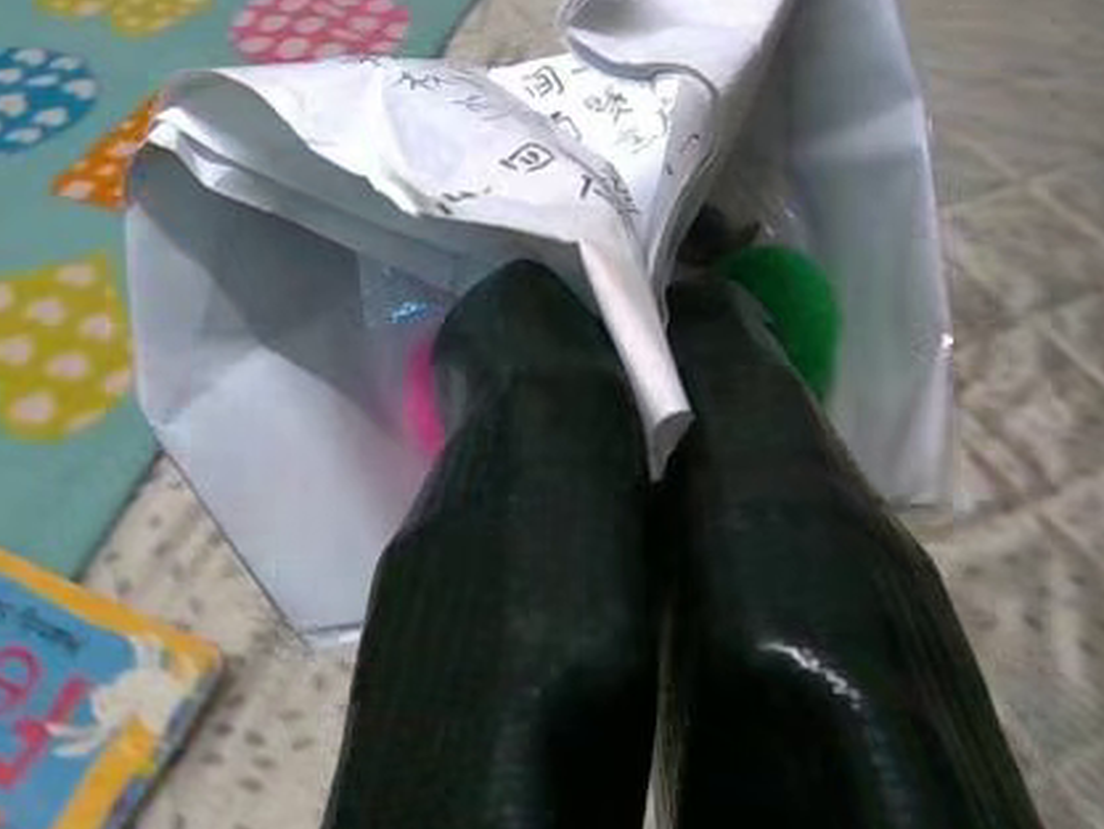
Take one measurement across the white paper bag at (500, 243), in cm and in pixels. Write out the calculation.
True size ≈ 9.0 cm
Opposite edges: (132, 320), (928, 154)
Apparent size = √((928 − 132)² + (320 − 154)²) = 813 px
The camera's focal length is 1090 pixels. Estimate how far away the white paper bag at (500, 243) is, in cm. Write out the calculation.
Distance = focal length × true size / apparent size = 1090 × 9.0 / 813 = 12.1 cm
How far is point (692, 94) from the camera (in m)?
0.111
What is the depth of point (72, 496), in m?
0.471
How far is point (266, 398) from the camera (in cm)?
11.9
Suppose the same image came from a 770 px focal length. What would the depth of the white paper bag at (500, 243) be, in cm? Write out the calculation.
Distance = focal length × true size / apparent size = 770 × 9.0 / 813 = 8.5 cm
